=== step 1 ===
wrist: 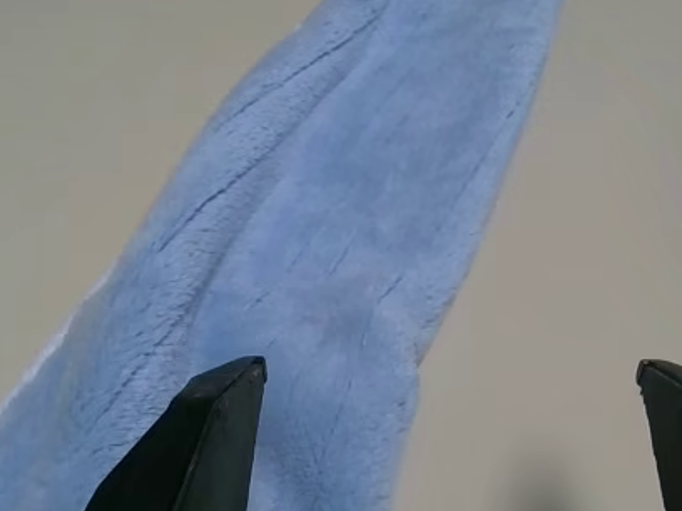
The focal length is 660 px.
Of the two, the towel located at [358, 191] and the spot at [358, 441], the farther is the towel located at [358, 191].
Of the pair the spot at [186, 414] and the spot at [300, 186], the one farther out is the spot at [300, 186].
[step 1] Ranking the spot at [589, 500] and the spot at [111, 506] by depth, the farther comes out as the spot at [589, 500].
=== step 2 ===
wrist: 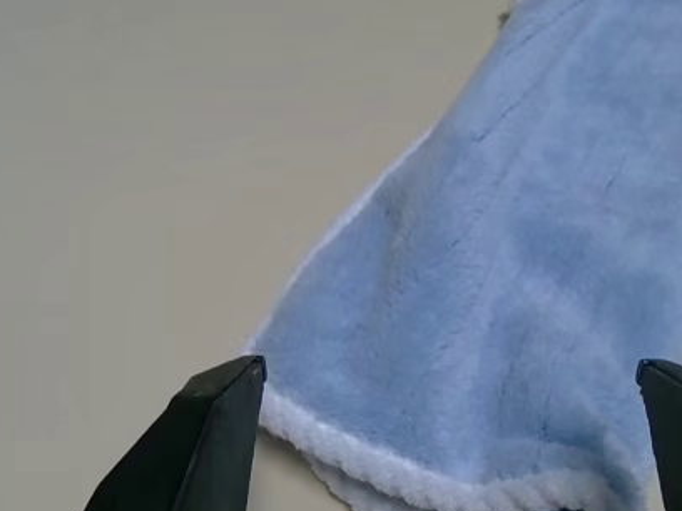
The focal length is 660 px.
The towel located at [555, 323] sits 6.0 inches from the camera.
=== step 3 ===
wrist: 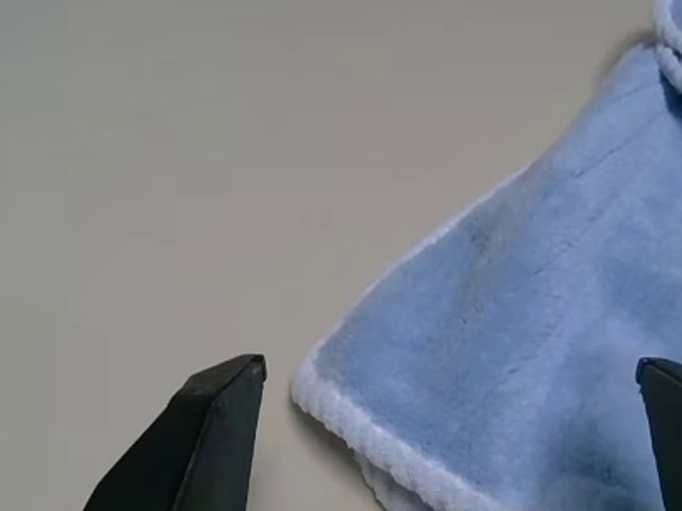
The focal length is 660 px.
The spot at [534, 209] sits 6.6 inches from the camera.
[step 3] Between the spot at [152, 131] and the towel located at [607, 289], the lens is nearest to the towel located at [607, 289].
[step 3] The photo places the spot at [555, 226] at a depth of 6.6 inches.
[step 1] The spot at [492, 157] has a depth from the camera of 8.9 inches.
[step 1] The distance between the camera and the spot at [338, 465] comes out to 6.1 inches.
